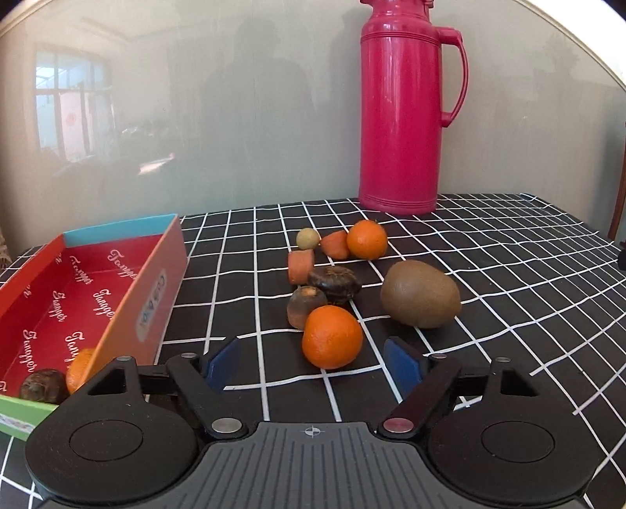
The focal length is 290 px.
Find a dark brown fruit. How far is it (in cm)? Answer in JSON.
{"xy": [337, 281], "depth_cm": 22.4}
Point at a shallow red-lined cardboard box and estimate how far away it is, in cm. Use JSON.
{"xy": [101, 287], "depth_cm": 26.1}
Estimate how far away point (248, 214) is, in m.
0.44
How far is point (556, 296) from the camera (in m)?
0.23
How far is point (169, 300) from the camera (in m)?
0.23
